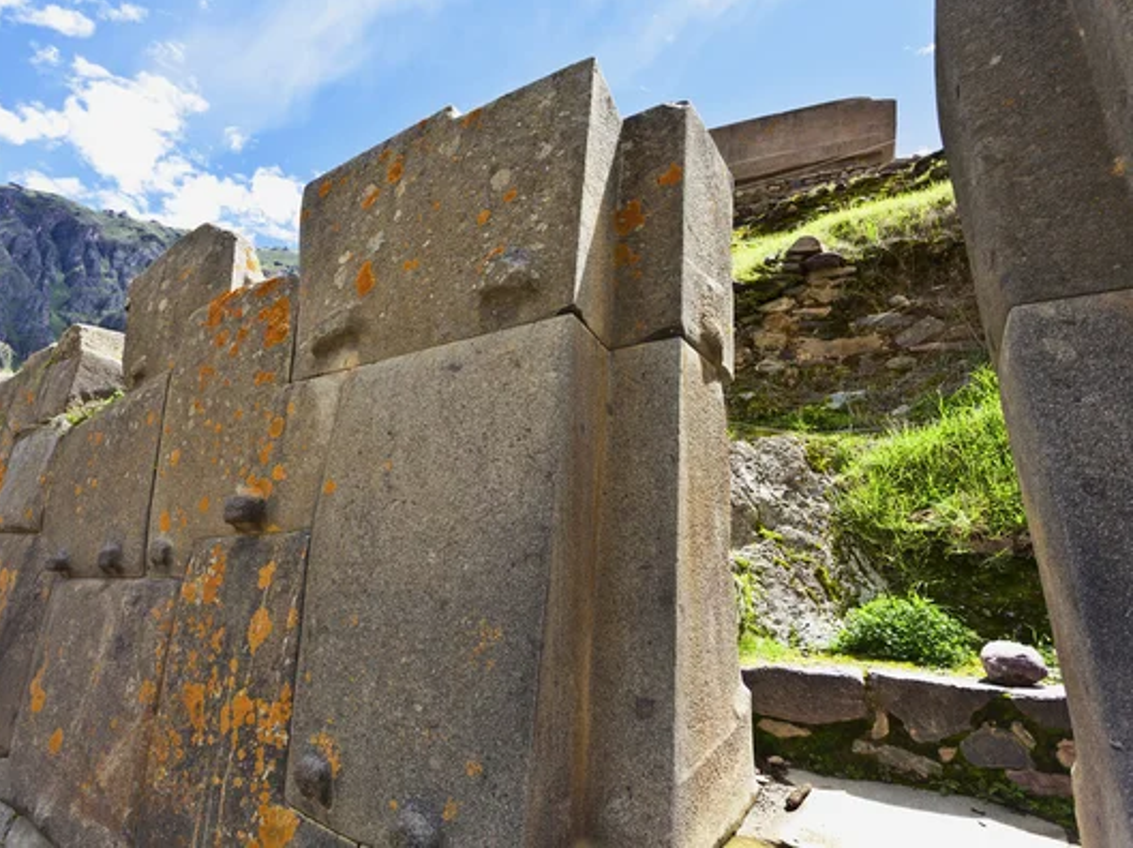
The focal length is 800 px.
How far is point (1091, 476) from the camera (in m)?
1.67
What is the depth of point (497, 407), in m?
2.18
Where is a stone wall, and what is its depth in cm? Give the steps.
Location: (919, 731)
Edges: (757, 705), (1074, 761)
Size in the image = sqrt((1074 - 757)**2 + (761 - 705)**2) = 322 px
Physical size ~ 139.6 cm
Depth = focal length * physical size / size in the image = 800 * 139.6 / 322 = 346.8 cm
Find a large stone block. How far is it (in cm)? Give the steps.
Location: (667, 613)
Edges: (662, 343), (671, 844)
Size in the image = sqrt((671 - 662)**2 + (844 - 343)**2) = 501 px
Physical size ~ 130.8 cm
Depth = focal length * physical size / size in the image = 800 * 130.8 / 501 = 208.9 cm
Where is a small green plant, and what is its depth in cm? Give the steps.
Location: (907, 632)
Edges: (844, 628), (975, 641)
Size in the image = sqrt((975 - 844)**2 + (641 - 628)**2) = 132 px
Physical size ~ 66.5 cm
Depth = focal length * physical size / size in the image = 800 * 66.5 / 132 = 403.0 cm
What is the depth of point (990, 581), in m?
4.44
